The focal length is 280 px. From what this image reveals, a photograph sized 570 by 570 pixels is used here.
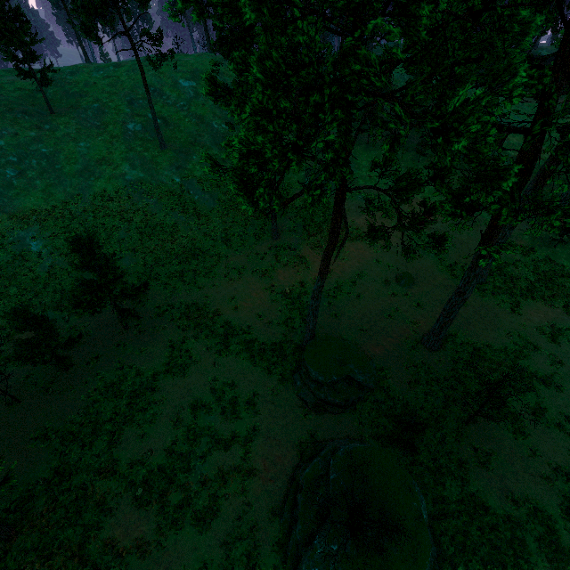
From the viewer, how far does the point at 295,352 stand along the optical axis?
22.2 meters

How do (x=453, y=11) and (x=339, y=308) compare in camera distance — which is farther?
(x=339, y=308)

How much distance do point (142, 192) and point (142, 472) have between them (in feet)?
95.7

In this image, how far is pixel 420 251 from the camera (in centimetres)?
2964

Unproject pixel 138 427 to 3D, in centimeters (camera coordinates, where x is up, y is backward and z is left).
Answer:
(-891, -1777, 913)

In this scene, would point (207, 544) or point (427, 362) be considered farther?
point (427, 362)

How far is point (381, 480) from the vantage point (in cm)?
1348

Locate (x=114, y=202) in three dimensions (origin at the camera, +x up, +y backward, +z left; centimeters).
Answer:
(925, -3198, 1914)

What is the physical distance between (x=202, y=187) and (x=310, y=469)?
1251 inches

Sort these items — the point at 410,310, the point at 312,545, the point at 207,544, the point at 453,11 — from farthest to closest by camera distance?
the point at 410,310, the point at 207,544, the point at 312,545, the point at 453,11

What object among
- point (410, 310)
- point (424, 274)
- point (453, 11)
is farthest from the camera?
point (424, 274)

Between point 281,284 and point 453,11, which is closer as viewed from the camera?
point 453,11

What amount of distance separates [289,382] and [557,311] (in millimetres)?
24160

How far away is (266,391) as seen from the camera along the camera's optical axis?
65.5ft

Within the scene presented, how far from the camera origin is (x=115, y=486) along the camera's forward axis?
51.4ft

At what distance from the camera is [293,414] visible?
18891 millimetres

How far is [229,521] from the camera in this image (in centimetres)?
1502

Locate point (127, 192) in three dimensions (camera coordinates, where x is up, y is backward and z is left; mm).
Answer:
(10694, -33062, 18236)

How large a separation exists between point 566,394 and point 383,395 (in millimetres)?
12072

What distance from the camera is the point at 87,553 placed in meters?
13.7

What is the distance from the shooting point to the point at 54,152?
111 ft

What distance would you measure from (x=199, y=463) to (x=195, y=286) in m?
15.3

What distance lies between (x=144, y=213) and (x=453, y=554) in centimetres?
3695
